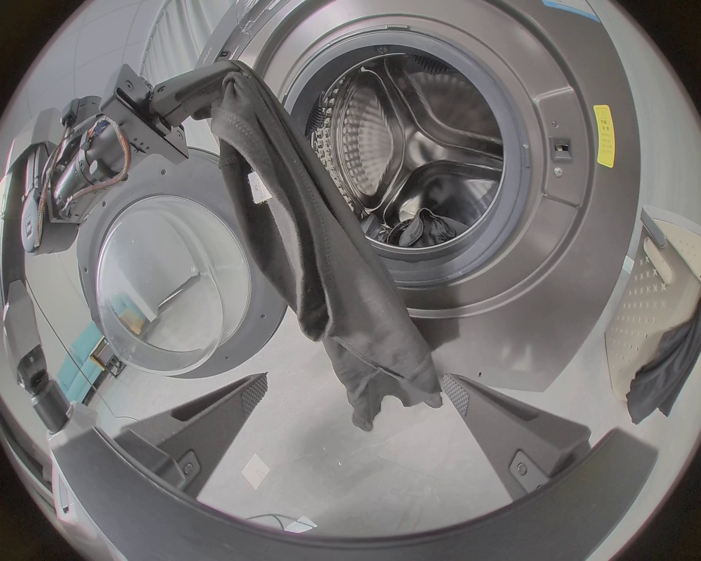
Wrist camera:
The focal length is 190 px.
how much further back is the spot at pixel column 268, row 360 compared to the spot at pixel column 275, row 195
580 mm
how far away is the spot at pixel column 496, row 304 from the camera in this shot
216 mm
which one is more distant the spot at pixel column 294, row 430 or the spot at pixel column 186, row 197
the spot at pixel column 294, row 430
